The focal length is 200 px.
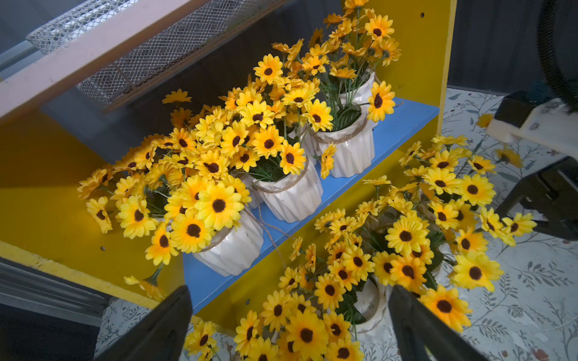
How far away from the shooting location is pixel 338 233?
0.256 m

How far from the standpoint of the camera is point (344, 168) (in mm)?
304

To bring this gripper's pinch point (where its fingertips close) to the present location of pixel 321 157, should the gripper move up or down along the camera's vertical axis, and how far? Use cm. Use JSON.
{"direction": "up", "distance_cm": 7.1}

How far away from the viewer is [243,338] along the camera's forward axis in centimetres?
20.8

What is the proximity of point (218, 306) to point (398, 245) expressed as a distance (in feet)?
1.019

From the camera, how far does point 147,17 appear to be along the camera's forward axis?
133mm

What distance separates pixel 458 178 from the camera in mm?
265

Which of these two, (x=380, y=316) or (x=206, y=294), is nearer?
(x=380, y=316)

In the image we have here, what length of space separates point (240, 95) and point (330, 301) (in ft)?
0.856

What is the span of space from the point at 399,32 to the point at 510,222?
0.941ft

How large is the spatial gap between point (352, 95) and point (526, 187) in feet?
0.749

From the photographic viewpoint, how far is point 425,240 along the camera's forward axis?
0.656ft

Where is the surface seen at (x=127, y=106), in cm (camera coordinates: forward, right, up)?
(42.3, -33.7, 14.4)

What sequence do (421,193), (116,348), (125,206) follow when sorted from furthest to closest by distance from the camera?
(421,193)
(125,206)
(116,348)

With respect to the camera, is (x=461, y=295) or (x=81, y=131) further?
(x=81, y=131)

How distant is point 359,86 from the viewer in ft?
1.000

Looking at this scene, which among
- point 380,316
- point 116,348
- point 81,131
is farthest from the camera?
point 81,131

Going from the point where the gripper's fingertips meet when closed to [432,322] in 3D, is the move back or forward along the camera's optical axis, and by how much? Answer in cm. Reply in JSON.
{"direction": "back", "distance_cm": 2.6}

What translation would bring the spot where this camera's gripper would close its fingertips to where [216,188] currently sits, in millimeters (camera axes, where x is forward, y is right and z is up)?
(79, -63, 44)

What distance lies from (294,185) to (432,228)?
17.6 cm

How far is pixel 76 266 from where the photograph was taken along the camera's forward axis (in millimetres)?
186

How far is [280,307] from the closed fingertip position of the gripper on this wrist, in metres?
0.154

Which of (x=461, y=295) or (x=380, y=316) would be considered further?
(x=461, y=295)

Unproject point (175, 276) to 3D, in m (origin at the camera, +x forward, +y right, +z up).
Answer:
(0.301, -0.168, -0.134)

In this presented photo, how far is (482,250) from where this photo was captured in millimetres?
214

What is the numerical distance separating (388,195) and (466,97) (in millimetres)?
434

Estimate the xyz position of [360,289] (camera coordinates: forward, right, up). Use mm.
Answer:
(268, 95, -136)
